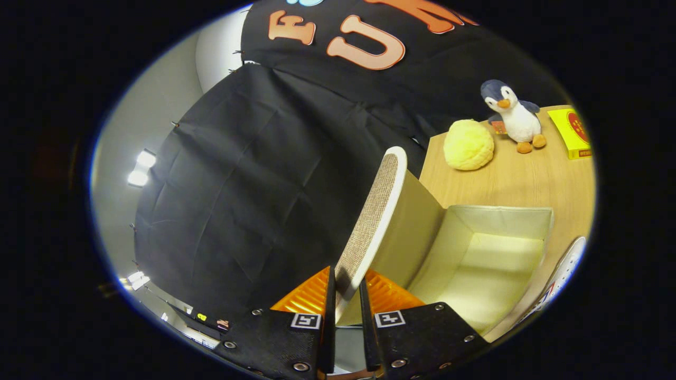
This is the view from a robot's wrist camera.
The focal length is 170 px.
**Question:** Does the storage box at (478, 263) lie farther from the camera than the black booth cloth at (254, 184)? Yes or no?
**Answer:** no

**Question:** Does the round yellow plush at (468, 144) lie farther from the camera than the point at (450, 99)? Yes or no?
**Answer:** no

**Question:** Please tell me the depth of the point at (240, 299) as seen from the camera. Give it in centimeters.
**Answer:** 67.9 cm from the camera.

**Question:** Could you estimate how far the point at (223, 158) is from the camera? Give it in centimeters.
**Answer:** Looks like 72.3 cm.

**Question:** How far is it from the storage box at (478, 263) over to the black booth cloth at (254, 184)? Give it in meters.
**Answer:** About 0.940 m.

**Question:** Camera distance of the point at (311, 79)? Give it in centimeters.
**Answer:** 82.9 cm, roughly.

